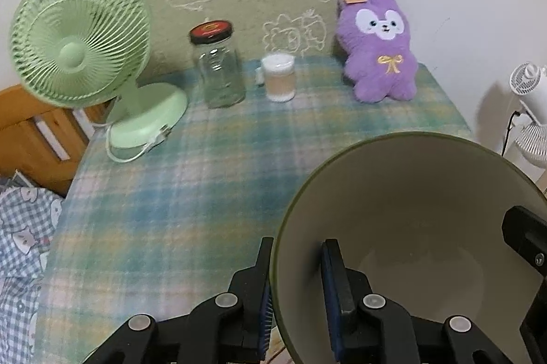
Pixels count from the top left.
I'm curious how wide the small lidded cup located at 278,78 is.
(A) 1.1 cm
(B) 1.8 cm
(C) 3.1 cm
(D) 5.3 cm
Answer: (D) 5.3 cm
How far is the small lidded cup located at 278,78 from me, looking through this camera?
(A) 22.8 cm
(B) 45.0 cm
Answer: (B) 45.0 cm
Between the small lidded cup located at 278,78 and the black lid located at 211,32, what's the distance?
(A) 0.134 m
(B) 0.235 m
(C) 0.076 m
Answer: (A) 0.134 m
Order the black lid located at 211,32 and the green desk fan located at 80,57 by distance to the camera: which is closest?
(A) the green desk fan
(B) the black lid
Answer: (A) the green desk fan
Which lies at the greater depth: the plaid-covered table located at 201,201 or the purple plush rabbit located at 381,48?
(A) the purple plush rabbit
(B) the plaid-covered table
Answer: (A) the purple plush rabbit
